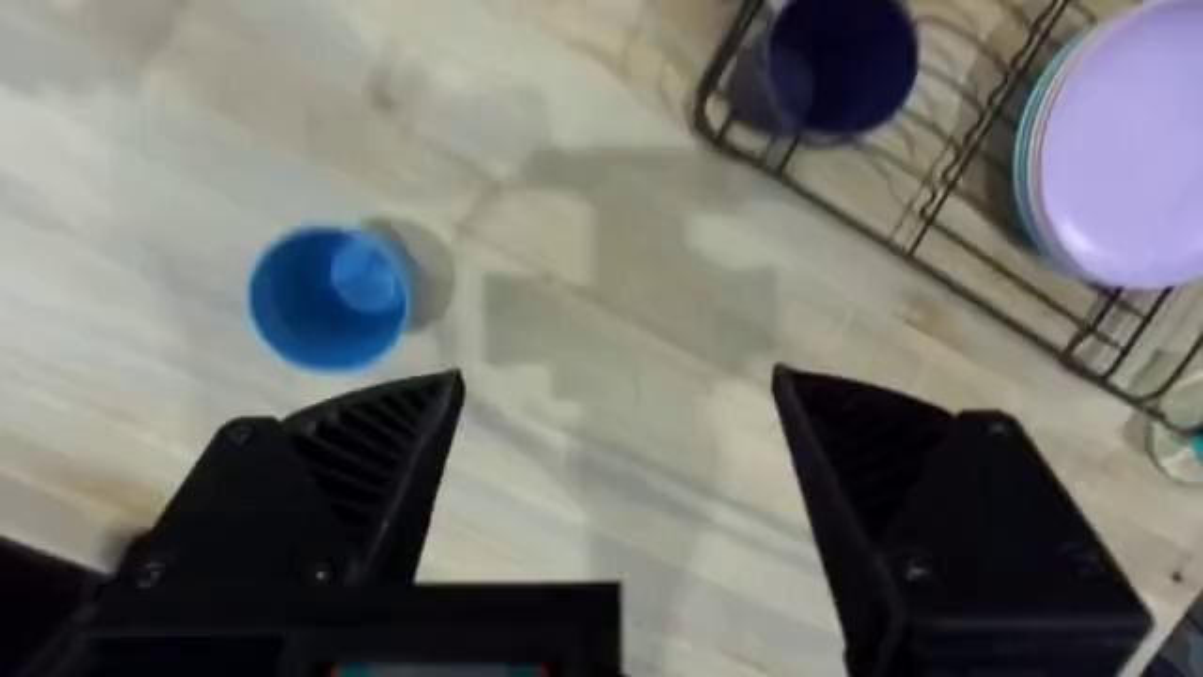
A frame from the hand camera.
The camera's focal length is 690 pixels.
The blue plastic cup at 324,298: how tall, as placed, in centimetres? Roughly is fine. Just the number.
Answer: 9
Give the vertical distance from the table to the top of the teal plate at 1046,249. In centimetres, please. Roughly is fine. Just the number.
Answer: 6
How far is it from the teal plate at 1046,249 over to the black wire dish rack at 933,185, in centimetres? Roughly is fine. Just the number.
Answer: 8
